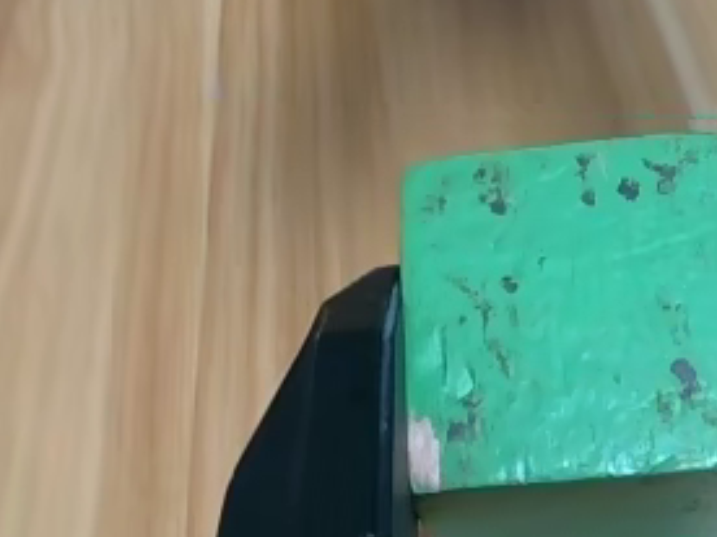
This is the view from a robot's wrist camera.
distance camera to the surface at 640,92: 28.7 cm
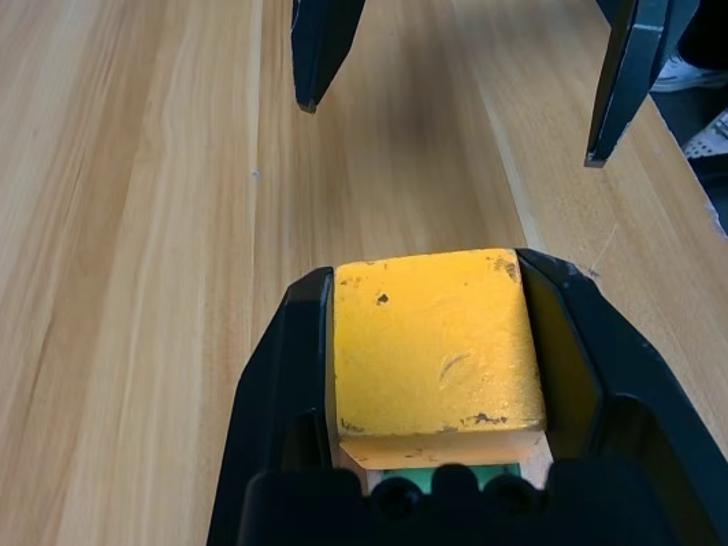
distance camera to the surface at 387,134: 31.9 cm
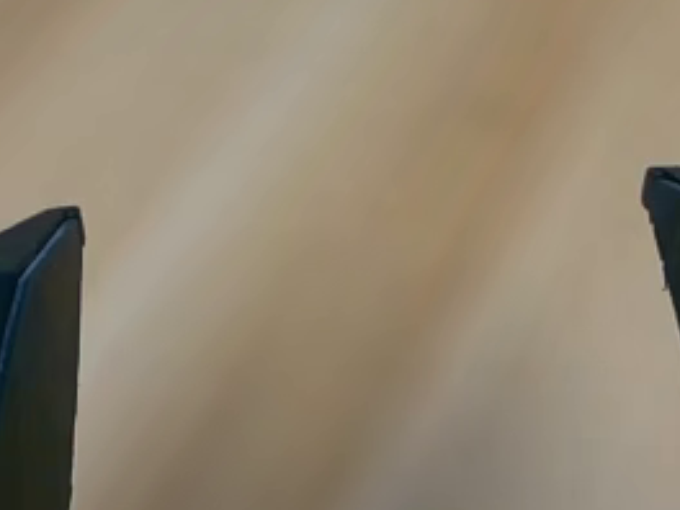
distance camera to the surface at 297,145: 31.0 cm
